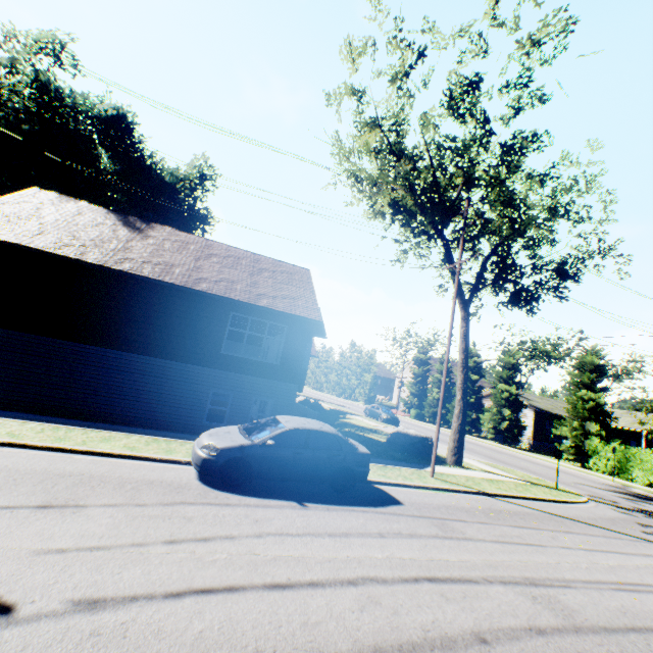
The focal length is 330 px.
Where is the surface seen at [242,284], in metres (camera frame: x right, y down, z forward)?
(-4.50, -2.27, 17.47)

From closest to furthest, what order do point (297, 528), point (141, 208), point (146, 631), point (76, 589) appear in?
point (146, 631) → point (76, 589) → point (297, 528) → point (141, 208)

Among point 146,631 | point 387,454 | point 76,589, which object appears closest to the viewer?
point 146,631

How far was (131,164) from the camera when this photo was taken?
33062 mm

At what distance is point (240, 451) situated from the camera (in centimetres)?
804

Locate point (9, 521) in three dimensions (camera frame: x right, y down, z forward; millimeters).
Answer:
(-4651, 2868, 4793)

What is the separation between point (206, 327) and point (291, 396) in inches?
212

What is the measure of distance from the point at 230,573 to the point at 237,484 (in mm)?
3510

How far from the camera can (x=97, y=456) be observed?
8.20 meters

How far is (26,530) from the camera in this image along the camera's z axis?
184 inches

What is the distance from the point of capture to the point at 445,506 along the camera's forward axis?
381 inches

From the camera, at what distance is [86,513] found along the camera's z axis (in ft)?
17.8

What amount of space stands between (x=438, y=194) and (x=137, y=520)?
19292 millimetres

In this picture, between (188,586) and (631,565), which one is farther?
(631,565)

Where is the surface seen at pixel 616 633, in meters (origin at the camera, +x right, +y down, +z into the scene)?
(4.44, 4.69, 5.00)

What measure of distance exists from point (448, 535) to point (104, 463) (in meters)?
8.27

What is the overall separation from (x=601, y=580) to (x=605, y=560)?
1572mm

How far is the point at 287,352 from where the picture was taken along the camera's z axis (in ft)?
54.9

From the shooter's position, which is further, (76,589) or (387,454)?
(387,454)

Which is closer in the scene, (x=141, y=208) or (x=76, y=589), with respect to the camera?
(x=76, y=589)

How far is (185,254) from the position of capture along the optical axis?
706 inches

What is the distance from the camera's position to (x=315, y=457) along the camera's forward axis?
879 cm

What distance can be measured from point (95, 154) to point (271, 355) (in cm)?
2813
